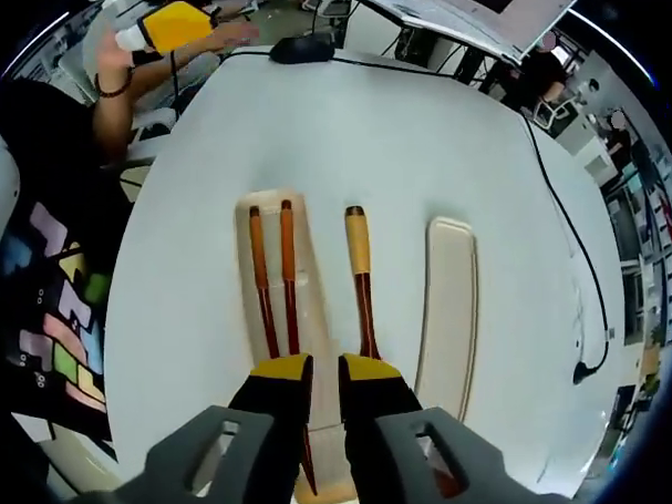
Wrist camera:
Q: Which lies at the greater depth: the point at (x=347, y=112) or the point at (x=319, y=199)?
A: the point at (x=347, y=112)
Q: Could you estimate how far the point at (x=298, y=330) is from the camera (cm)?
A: 15.4 cm
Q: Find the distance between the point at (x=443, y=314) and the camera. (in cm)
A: 17.2 cm
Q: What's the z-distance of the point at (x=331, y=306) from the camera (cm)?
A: 16.3 cm
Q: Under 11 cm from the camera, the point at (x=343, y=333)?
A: no
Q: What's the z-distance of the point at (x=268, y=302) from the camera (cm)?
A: 15.5 cm
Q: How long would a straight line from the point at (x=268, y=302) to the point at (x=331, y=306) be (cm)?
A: 4.5 cm
